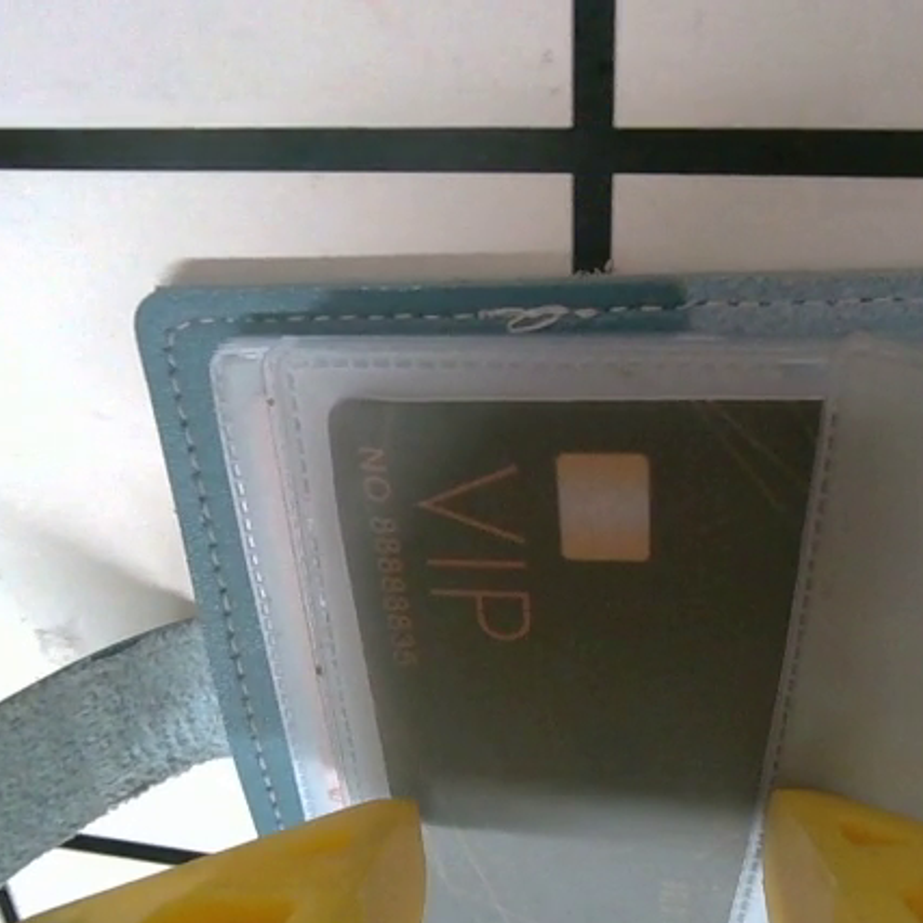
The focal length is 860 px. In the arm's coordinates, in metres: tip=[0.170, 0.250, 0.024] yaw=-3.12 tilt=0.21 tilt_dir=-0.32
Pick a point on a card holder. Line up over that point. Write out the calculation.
Card holder: pixel (426, 303)
Going straight down, the gripper lands at: (599, 820)
Gap right in the image ≈ -0.017 m
Gap up in the image ≈ 0.056 m
Image right, in the arm's axes = (cos(yaw), sin(yaw)) = (cos(-3.12), sin(-3.12)) = (-1.000, -0.022)
Image up, in the arm's axes = (-sin(yaw), cos(yaw)) = (0.022, -1.000)
Move = gap right * image right + gap up * image up = -0.017 * (-1.000, -0.022) + 0.056 * (0.022, -1.000) = (0.018, -0.056) m
Goal = tip + move = (0.170, 0.250) + (0.018, -0.056) = (0.188, 0.194) m
Length of the move = sqrt(0.018^2 + (-0.056)^2) = 0.059 m
Already lined up (within 0.02 m)? 0.059 >= 0.02, so no
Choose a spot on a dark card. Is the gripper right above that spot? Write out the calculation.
Dark card: pixel (576, 627)
Going straight down, the gripper lands at: (599, 820)
Gap right in the image ≈ -0.001 m
Gap up in the image ≈ 0.026 m
Image right, in the arm's axes = (cos(yaw), sin(yaw)) = (cos(-3.12), sin(-3.12)) = (-1.000, -0.022)
Image up, in the arm's axes = (-sin(yaw), cos(yaw)) = (0.022, -1.000)
Move = gap right * image right + gap up * image up = -0.001 * (-1.000, -0.022) + 0.026 * (0.022, -1.000) = (0.002, -0.026) m
Goal = tip + move = (0.170, 0.250) + (0.002, -0.026) = (0.172, 0.224) m
Length of the move = sqrt(0.002^2 + (-0.026)^2) = 0.026 m
Lined up (within 0.02 m)? 0.026 >= 0.02, so no
